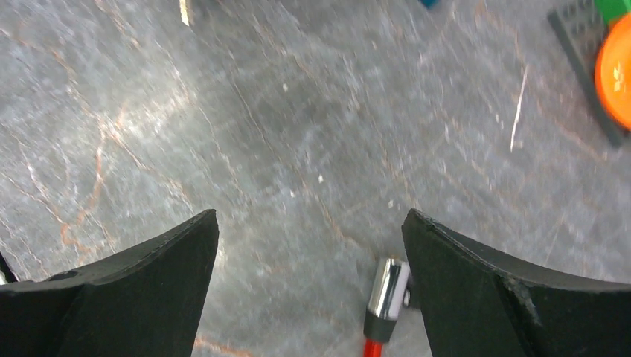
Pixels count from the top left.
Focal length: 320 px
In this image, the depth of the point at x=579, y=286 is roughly 2.4 in.
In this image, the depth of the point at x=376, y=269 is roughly 9.7 in.
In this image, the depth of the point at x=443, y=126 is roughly 9.9 in.
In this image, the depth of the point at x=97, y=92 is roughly 8.7 in.
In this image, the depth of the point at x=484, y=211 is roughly 10.1 in.
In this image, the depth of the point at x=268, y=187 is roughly 9.3 in.
